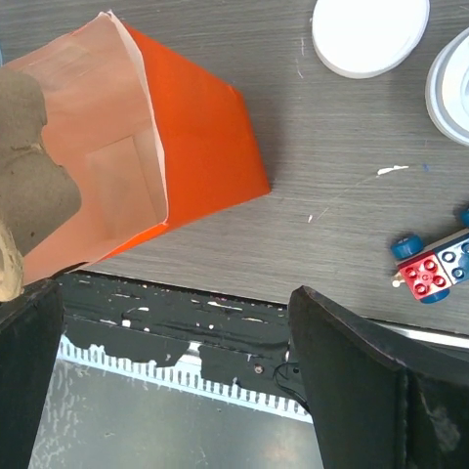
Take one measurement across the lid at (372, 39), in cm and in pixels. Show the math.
Physical size: about 8.7 cm
Endpoints: (313, 39), (419, 39)
Size in pixels = 419 - 313 = 106 px
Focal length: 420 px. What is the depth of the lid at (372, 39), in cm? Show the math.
Depth = focal length * physical size / size in pixels = 420 * 8.7 / 106 = 34.5 cm
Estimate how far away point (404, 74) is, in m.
0.388
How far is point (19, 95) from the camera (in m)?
0.159
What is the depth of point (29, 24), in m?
0.527
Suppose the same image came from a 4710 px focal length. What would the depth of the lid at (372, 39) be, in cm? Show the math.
Depth = focal length * physical size / size in pixels = 4710 * 8.7 / 106 = 386.6 cm
